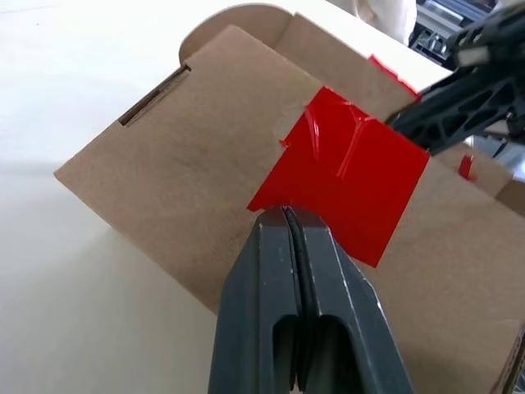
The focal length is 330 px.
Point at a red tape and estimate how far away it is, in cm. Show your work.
Pixel: (340, 171)
Edges: (284, 146), (405, 207)
Size in the image = sqrt((405 - 284)^2 + (207 - 146)^2) = 136 px
Physical size: about 4.7 cm
Depth = focal length * physical size / size in the image = 330 * 4.7 / 136 = 11.4 cm
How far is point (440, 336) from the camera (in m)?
0.097
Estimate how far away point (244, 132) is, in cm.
11.0
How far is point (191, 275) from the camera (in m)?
0.092
